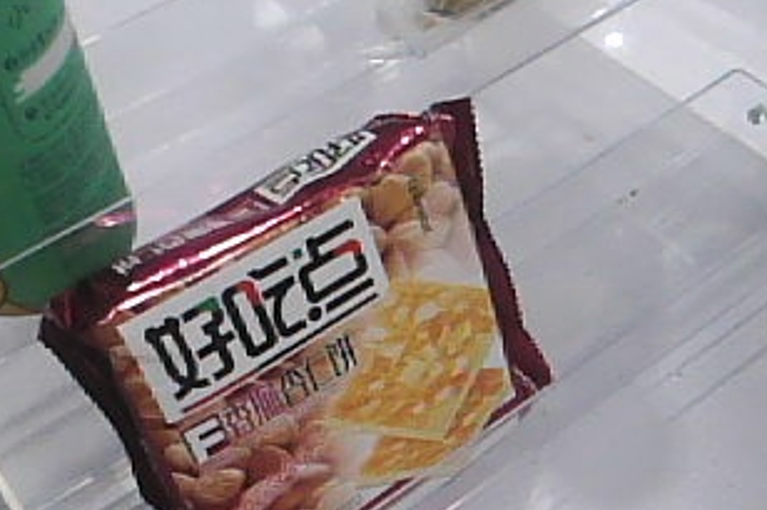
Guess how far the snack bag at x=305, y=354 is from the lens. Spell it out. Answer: Fourteen inches
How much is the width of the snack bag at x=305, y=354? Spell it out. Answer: Five inches
